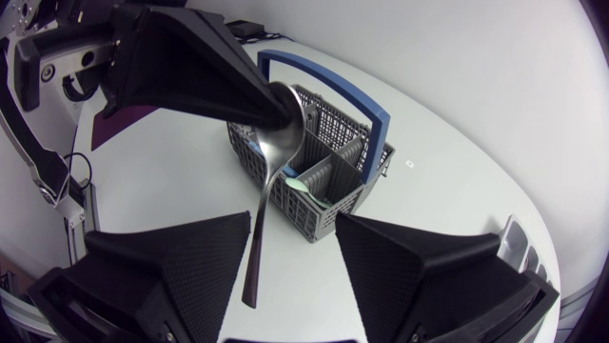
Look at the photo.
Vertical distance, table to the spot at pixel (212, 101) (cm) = 26.6
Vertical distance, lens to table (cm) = 32.2
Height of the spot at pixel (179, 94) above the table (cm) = 27.2
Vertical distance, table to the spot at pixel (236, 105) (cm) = 26.3
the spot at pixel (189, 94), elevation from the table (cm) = 27.1
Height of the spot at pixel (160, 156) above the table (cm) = 0.0
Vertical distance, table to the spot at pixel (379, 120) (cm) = 20.6
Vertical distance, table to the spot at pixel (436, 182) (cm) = 0.0
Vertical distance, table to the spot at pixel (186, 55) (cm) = 28.8
